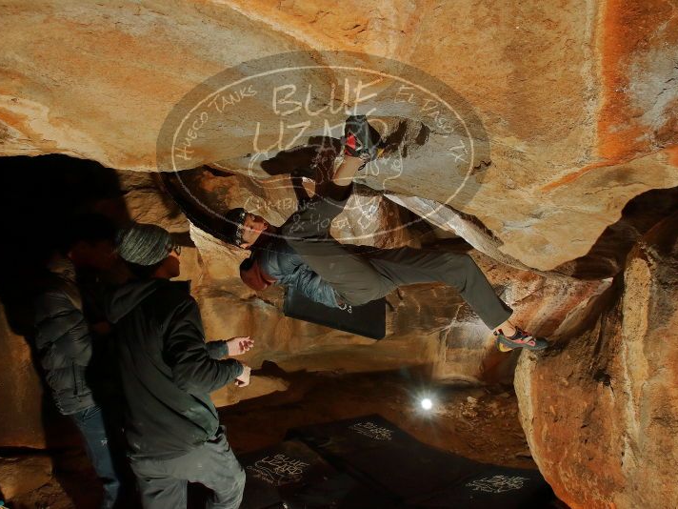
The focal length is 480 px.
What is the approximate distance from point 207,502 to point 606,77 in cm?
331

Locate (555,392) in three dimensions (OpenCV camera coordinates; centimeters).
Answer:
(165, 105, 368)

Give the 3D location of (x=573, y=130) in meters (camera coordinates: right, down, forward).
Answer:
(1.14, -0.61, 2.36)

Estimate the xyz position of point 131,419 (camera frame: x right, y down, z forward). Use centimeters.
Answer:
(-116, 93, 264)

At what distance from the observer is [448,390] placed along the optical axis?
625 centimetres

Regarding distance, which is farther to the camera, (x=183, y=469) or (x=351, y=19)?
(x=183, y=469)

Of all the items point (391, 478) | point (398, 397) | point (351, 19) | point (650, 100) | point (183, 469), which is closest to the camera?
point (351, 19)

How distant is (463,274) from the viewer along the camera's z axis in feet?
10.3

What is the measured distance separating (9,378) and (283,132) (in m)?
3.09

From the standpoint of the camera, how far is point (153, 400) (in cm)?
258

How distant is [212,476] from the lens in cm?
286

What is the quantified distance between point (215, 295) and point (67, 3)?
3663 mm

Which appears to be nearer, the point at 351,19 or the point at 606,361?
the point at 351,19

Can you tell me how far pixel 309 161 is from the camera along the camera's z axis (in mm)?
3834

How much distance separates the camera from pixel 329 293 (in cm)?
337

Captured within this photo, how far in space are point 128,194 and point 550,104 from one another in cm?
369

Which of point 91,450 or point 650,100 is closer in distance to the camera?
point 650,100

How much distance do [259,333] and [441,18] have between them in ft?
14.1

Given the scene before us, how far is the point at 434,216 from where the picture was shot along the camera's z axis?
427 centimetres

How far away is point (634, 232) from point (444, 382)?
356 cm

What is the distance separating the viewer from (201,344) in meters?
2.50

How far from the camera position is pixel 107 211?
14.2 feet

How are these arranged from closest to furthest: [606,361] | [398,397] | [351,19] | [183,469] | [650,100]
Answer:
[351,19] < [650,100] < [183,469] < [606,361] < [398,397]
